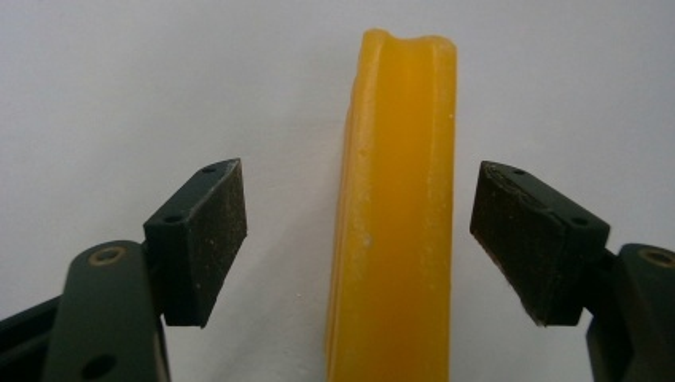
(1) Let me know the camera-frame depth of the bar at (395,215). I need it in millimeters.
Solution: 91 millimeters
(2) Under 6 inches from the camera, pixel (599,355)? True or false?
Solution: true
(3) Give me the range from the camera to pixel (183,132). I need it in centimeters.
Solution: 16.4 centimeters
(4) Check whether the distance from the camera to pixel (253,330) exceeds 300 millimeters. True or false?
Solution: false
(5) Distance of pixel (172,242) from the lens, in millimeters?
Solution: 72 millimeters
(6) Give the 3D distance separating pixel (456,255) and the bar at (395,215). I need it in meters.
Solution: 0.081 meters
